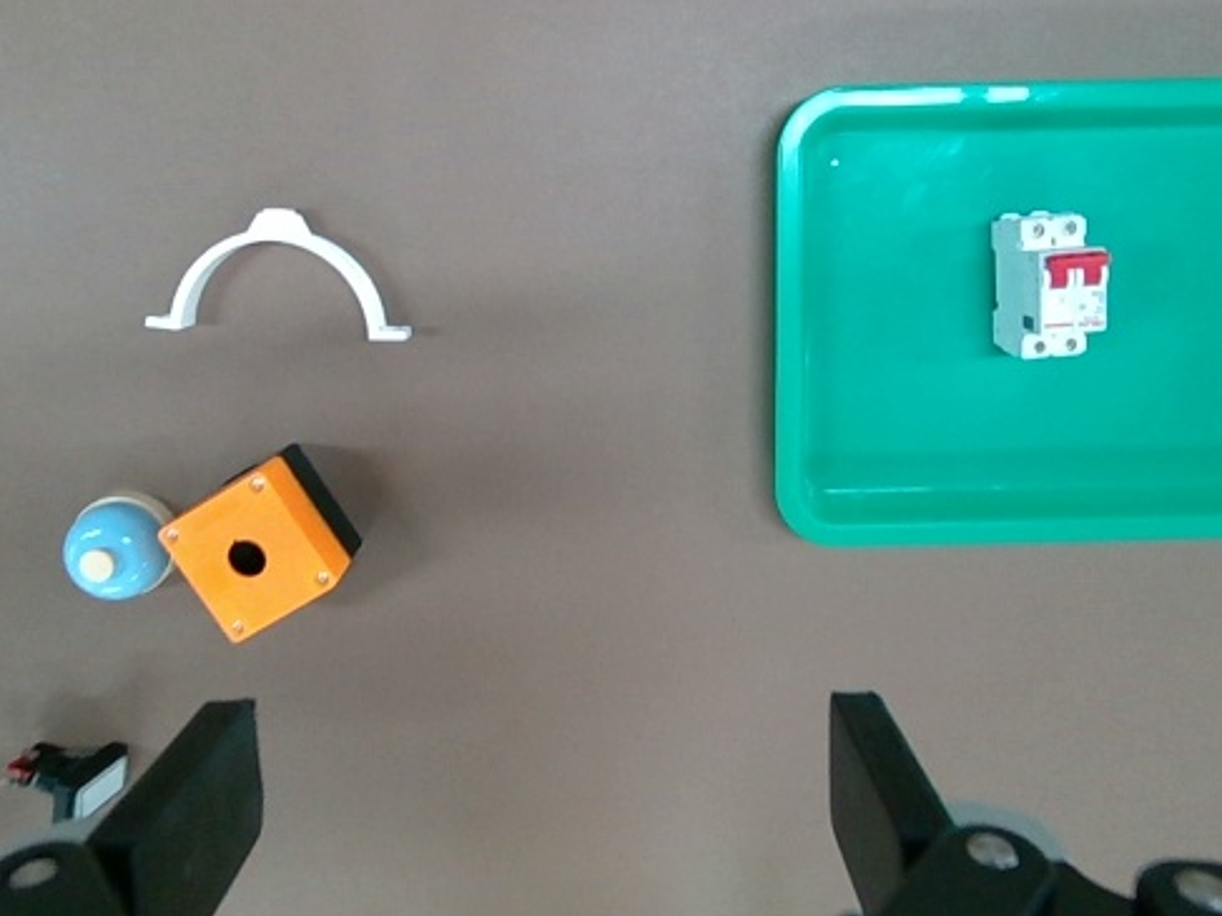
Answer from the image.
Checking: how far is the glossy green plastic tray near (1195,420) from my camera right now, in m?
Around 0.581 m.

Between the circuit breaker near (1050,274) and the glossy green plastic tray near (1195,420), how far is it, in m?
It comes to 0.169 m.

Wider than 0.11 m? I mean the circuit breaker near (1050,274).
no

